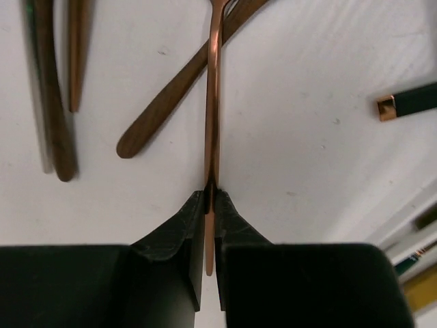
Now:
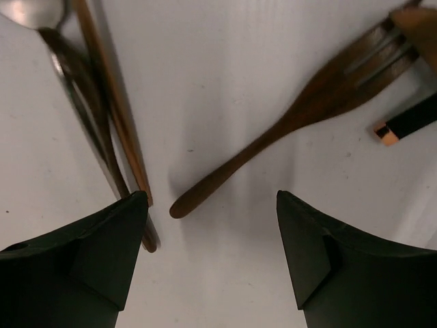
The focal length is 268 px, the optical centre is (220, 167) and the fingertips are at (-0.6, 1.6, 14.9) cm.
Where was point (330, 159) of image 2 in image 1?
[317, 120]
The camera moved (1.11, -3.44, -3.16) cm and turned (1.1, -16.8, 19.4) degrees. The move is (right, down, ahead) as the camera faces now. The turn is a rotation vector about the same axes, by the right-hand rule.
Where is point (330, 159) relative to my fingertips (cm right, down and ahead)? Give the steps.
In image 1: (317, 120)
Lens distortion: small
Corrected for the turn = (317, 120) rotated by (-1.1, 16.8, -19.4) degrees = (392, 70)
Parallax in y = 70 - 159 = -89 px
Pixels from centre = 70 - 167 = -97 px
Depth = (focal length * move down - pixels from centre * move ahead) / parallax = (268 * (-3.44) - (-97) * (-3.16)) / (-89) = (-921.92 - 306.52) / (-89) = -1228.44 / (-89) = 13.8 cm
Right of the camera = (x - centre x) * depth / focal length = (330 - 220) * 13.8 / 268 = 5.7 cm
Down from the camera = (y - centre y) * depth / focal length = (159 - 167) * 13.8 / 268 = -0.4 cm
Offset = (right, down, depth) - fingertips = (5.7, -0.4, 13.8) - (-0.6, 1.6, 14.9) = (6.3, -2.0, -1.1) cm
If I closed now, would that point be between the fingertips? no
